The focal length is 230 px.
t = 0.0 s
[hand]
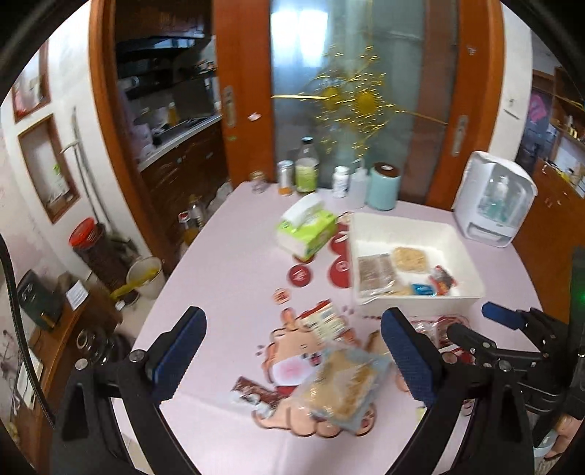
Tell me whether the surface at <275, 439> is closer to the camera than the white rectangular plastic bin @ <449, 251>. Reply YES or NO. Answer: YES
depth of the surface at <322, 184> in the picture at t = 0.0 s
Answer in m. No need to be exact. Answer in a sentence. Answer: As far as I can tell, the surface at <322, 184> in the picture at t = 0.0 s is 0.81 meters from the camera.
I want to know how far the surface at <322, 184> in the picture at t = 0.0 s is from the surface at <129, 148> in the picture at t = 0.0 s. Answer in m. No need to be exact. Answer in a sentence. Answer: The distance from the surface at <322, 184> in the picture at t = 0.0 s to the surface at <129, 148> in the picture at t = 0.0 s is 0.97 meters.
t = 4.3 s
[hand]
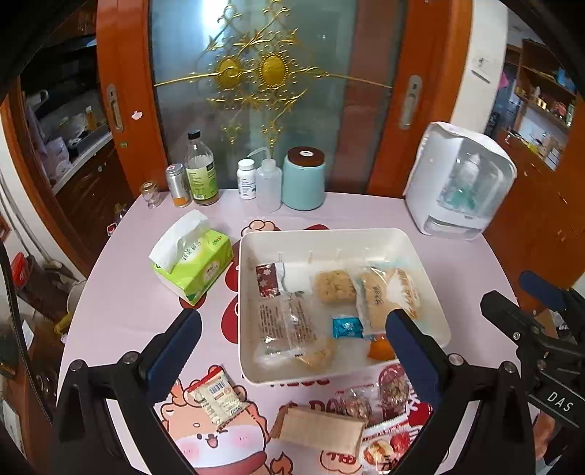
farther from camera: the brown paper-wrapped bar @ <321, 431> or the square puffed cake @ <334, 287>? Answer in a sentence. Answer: Of the brown paper-wrapped bar @ <321, 431> and the square puffed cake @ <334, 287>, the camera is farther from the square puffed cake.
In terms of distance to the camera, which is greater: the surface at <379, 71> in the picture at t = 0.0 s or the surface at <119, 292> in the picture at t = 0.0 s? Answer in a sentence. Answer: Between the surface at <379, 71> in the picture at t = 0.0 s and the surface at <119, 292> in the picture at t = 0.0 s, the one lying at greater depth is the surface at <119, 292> in the picture at t = 0.0 s.
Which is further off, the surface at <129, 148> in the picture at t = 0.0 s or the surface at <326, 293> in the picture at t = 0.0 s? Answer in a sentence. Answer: Comparing how far the surface at <129, 148> in the picture at t = 0.0 s and the surface at <326, 293> in the picture at t = 0.0 s are from the camera, the farther is the surface at <129, 148> in the picture at t = 0.0 s.
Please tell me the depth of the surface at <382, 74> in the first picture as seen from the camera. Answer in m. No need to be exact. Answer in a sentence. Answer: Measured from the camera, the surface at <382, 74> in the first picture is 0.48 meters away.
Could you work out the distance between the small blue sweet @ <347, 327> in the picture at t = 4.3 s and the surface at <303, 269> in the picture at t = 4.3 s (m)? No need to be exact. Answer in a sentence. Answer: distance from the small blue sweet @ <347, 327> in the picture at t = 4.3 s to the surface at <303, 269> in the picture at t = 4.3 s is roughly 0.14 meters
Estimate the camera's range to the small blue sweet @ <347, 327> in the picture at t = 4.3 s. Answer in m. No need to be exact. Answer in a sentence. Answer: As far as I can tell, the small blue sweet @ <347, 327> in the picture at t = 4.3 s is 0.34 meters from the camera.
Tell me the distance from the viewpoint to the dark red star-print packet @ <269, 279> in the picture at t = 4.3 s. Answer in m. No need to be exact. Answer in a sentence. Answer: From the lens, the dark red star-print packet @ <269, 279> in the picture at t = 4.3 s is about 0.40 meters away.
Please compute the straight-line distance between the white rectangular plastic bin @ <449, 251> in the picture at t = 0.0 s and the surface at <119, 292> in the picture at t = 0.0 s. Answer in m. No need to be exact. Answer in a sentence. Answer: The estimated distance from the surface at <119, 292> in the picture at t = 0.0 s to the white rectangular plastic bin @ <449, 251> in the picture at t = 0.0 s is 1.51 meters.
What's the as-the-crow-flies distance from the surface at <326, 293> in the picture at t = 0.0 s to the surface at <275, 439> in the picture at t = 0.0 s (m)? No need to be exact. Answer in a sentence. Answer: The surface at <326, 293> in the picture at t = 0.0 s and the surface at <275, 439> in the picture at t = 0.0 s sit about 0.31 meters from each other.
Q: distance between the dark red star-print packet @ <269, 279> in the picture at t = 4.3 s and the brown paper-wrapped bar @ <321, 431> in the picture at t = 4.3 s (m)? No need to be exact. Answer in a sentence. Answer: The actual distance between the dark red star-print packet @ <269, 279> in the picture at t = 4.3 s and the brown paper-wrapped bar @ <321, 431> in the picture at t = 4.3 s is close to 0.27 meters.
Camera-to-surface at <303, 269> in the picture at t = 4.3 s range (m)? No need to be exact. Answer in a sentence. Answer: The surface at <303, 269> in the picture at t = 4.3 s has a depth from the camera of 0.43 meters.
